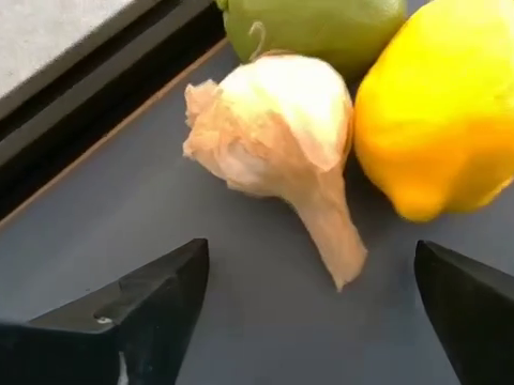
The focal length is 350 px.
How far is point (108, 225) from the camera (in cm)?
11.6
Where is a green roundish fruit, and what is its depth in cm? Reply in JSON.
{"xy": [313, 27], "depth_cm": 9.8}
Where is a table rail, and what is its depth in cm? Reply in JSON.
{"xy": [55, 140], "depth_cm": 11.1}
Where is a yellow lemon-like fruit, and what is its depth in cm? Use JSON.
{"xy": [452, 102], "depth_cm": 8.0}
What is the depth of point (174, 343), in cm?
8.1
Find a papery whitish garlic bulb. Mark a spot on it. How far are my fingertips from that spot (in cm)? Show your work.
Where the fingertips would meet: pixel (313, 257), depth ≈ 11.0 cm
Papery whitish garlic bulb: pixel (276, 133), depth ≈ 8.4 cm
Forward = object depth - fingertip depth = 8.4 - 11.0 = -2.6 cm
Right of the fingertips ≈ -1.1 cm
Down from the fingertips ≈ -3.5 cm
Distance = sqrt(forward^2 + right^2 + down^2) = sqrt((-2.6)^2 + (-1.1)^2 + (-3.5)^2) = 4.5 cm
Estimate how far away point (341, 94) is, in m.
0.088
